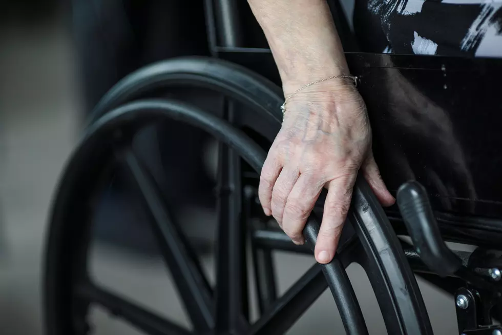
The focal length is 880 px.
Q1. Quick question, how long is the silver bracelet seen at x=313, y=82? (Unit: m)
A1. 0.068 m.

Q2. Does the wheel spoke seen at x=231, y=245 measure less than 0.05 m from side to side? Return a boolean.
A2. True

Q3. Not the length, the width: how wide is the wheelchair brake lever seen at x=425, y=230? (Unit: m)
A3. 0.020 m.

